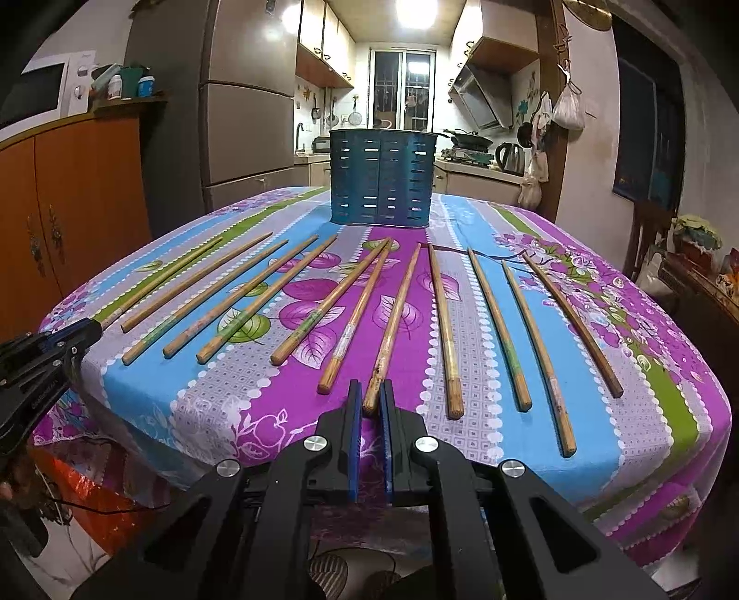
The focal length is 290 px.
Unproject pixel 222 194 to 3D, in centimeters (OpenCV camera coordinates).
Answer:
(-46.4, -38.7, 76.8)

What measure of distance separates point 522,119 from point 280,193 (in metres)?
1.803

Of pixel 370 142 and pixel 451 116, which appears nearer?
pixel 370 142

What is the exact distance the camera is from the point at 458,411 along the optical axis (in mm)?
120

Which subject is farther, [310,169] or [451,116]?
[451,116]

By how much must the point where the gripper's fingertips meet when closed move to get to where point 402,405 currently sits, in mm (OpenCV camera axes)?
(15, 6, 0)

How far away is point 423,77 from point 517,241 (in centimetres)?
351.8

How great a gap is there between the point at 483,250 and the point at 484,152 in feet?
6.588

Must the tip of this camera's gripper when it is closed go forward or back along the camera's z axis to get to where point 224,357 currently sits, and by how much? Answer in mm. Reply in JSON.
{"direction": "forward", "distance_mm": 23}

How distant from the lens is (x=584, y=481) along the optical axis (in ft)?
0.285

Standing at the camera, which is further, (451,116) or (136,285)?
(451,116)

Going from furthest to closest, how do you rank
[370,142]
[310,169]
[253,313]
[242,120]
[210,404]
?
[310,169] → [242,120] → [370,142] → [253,313] → [210,404]

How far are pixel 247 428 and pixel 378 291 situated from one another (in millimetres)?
147

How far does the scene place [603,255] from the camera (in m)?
1.190

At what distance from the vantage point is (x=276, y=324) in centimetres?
18.3

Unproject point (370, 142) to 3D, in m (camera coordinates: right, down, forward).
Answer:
(0.004, -0.229, 0.329)

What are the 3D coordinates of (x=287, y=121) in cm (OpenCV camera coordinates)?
(-34.8, -84.5, 99.5)

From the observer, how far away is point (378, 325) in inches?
7.30

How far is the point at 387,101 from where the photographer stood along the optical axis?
108.28 inches

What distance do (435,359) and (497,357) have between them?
0.133 ft

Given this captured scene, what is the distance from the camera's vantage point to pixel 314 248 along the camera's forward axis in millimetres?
308

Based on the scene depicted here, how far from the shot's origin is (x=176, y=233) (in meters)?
0.397

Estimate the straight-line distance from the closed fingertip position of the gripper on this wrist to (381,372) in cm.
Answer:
1.8

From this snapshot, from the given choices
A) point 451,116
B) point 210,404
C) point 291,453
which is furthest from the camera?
point 451,116

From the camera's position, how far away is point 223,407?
0.120 m

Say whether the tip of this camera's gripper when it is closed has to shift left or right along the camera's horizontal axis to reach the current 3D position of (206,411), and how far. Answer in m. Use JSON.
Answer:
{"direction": "left", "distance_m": 0.080}

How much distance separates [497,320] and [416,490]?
0.509 feet
